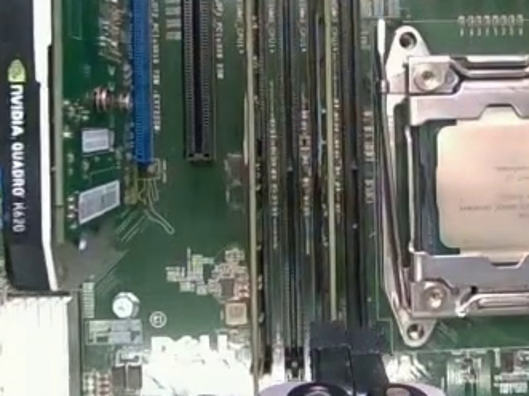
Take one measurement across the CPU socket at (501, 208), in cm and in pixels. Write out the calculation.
Real size ≈ 8.3 cm
Opposite edges: (496, 56), (505, 315)
Size in the image = √((505 - 496)² + (315 - 56)²) = 259 px
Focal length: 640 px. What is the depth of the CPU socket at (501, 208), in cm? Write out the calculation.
Distance = focal length × real size / size in the image = 640 × 8.3 / 259 = 20.5 cm
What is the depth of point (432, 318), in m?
0.203
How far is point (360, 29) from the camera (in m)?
0.206
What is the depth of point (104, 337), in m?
0.202
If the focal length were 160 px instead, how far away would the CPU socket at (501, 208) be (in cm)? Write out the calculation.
Distance = focal length × real size / size in the image = 160 × 8.3 / 259 = 5.1 cm
